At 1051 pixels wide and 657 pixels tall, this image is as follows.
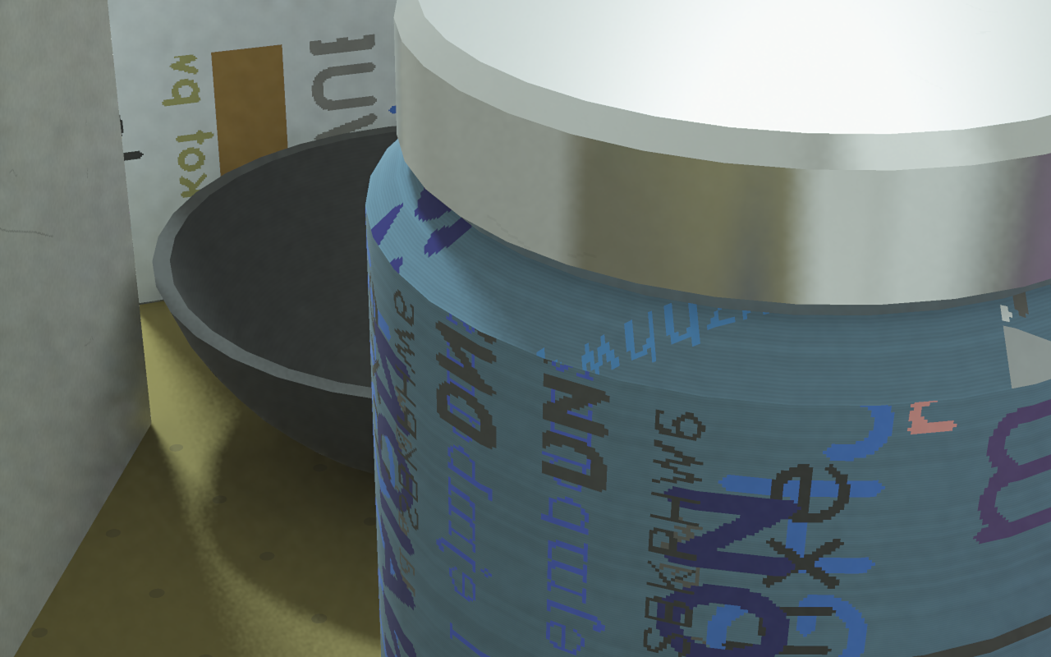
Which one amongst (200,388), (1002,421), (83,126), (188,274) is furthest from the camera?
(200,388)

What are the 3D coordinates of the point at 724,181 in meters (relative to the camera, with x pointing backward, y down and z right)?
(-0.133, -0.011, 0.015)

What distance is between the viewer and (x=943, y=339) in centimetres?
13.9

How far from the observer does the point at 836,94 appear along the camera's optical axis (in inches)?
5.45

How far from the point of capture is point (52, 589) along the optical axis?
29.0cm

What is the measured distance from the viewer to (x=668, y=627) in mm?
149

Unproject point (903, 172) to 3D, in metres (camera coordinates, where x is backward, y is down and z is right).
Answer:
(-0.131, -0.011, 0.027)

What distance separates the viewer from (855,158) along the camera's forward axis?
13.1cm

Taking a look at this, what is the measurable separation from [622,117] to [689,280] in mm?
13

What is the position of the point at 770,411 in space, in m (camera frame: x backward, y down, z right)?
(-0.138, 0.006, 0.019)

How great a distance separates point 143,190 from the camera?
0.363 meters

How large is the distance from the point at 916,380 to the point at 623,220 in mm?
25

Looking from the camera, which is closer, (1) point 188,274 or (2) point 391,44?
(1) point 188,274

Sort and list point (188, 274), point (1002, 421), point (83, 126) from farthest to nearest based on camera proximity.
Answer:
point (188, 274), point (83, 126), point (1002, 421)

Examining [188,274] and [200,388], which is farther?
[200,388]

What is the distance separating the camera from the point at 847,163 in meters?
0.131

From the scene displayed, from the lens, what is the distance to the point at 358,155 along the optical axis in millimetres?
365

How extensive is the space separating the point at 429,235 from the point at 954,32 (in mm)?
47

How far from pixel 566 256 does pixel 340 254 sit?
22.4 centimetres

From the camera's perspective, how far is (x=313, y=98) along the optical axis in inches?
14.43

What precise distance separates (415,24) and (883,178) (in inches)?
1.74
